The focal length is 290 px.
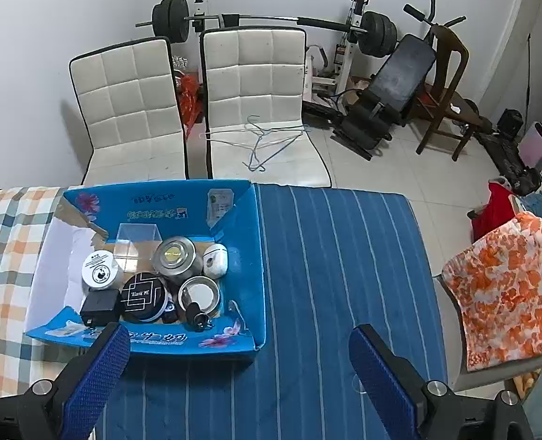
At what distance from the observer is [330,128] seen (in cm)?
197.3

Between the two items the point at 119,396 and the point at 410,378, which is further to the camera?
the point at 119,396

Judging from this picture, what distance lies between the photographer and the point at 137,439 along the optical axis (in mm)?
309

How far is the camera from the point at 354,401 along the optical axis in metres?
0.383

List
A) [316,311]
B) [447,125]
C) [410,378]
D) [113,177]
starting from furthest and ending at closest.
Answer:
1. [447,125]
2. [113,177]
3. [316,311]
4. [410,378]

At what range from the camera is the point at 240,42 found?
0.943 metres

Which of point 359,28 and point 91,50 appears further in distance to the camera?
point 359,28

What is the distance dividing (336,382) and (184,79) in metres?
1.835

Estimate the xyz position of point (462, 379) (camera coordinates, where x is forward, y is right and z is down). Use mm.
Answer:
(653, 614, 464)

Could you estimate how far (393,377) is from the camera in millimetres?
78

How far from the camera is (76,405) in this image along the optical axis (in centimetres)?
5.9

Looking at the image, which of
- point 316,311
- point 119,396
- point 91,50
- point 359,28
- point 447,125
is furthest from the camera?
point 447,125

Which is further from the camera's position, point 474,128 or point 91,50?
point 474,128

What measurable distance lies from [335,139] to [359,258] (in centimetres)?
152.8

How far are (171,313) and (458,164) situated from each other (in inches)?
93.14

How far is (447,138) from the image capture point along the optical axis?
2.161m

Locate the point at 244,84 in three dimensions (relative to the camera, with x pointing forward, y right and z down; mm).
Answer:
(1074, -94, -544)

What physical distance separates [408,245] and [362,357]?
0.523 metres

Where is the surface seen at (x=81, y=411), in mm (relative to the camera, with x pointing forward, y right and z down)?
(61, -57, 59)

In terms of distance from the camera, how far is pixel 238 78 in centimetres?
104.7

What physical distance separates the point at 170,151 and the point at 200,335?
0.894 metres

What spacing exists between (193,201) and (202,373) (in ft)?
0.903

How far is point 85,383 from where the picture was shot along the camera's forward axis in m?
0.067
